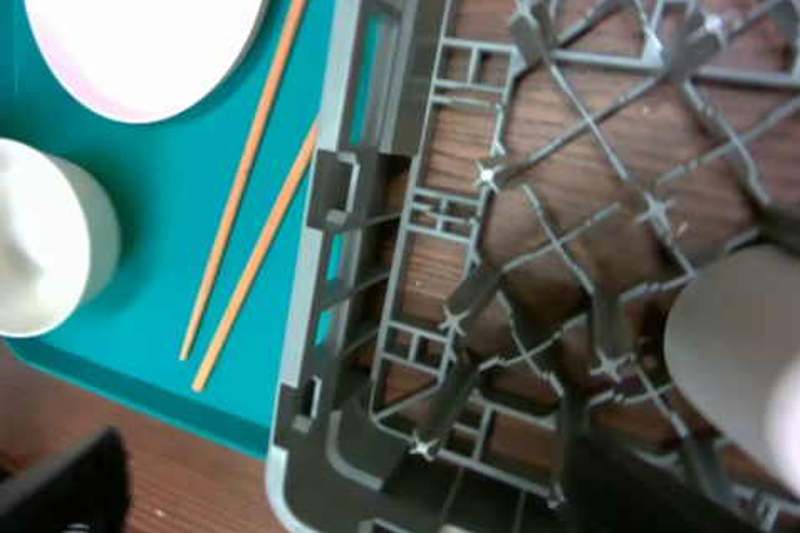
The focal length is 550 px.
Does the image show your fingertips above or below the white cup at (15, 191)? below
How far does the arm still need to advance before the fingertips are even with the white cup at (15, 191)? approx. 271 mm
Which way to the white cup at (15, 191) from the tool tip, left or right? left
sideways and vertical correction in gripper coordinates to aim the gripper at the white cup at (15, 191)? left by 220 mm / down by 38 mm
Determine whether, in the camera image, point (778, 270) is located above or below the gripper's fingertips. above
